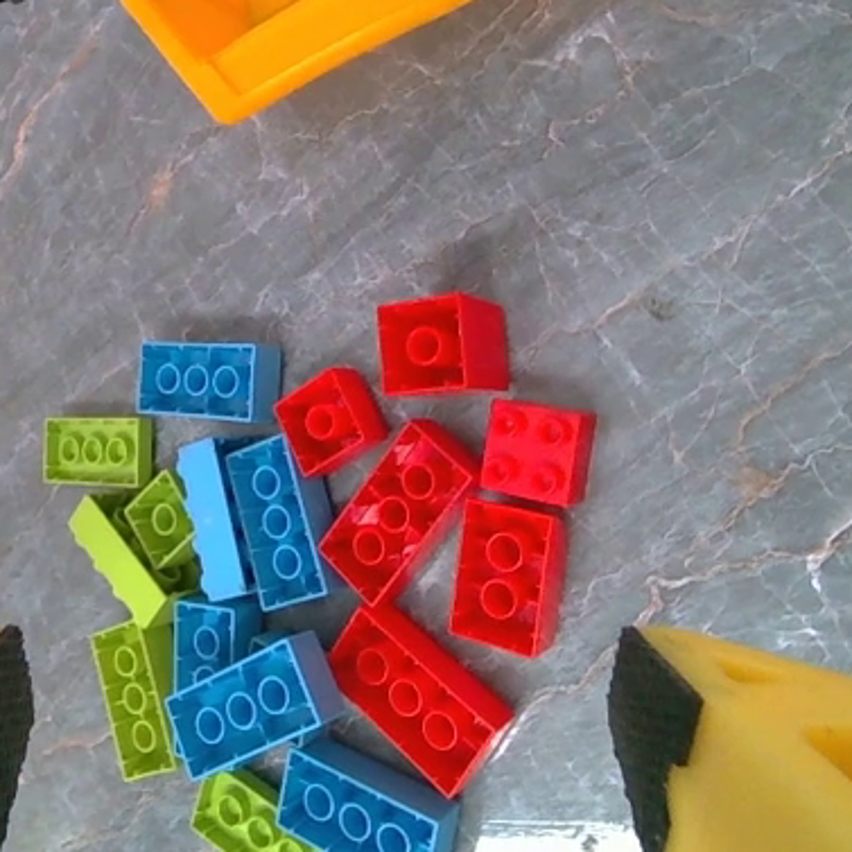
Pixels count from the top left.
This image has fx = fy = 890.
[request] Suppose a coordinate system puts the blue brick at (186, 380) at a higher x than the red lego at (444, 342). Toward which image side, left or right, does x increase? Format: JSON
[reply] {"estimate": "left"}
[request] To bring the red lego at (444, 342) into the middle of the view after focusing on the blue brick at (186, 380), should I tell the operator to pan left or right? Format: JSON
[reply] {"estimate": "right"}
